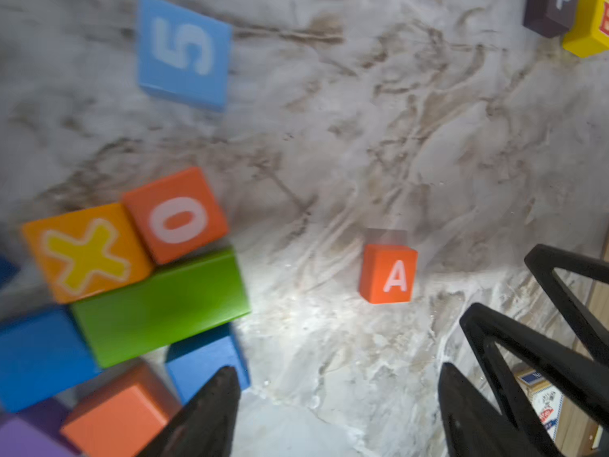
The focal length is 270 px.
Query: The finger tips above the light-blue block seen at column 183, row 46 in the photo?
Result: no
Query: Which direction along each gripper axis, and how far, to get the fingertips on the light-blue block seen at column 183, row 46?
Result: left 5.7 centimeters / up 9.8 centimeters / forward 5.5 centimeters
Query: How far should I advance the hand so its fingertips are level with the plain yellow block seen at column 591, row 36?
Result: 15.7 centimeters
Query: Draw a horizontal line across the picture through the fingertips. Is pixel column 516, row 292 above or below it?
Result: above
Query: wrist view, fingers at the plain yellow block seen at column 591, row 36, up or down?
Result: up
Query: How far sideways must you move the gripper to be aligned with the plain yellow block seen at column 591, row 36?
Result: right 17.2 centimeters
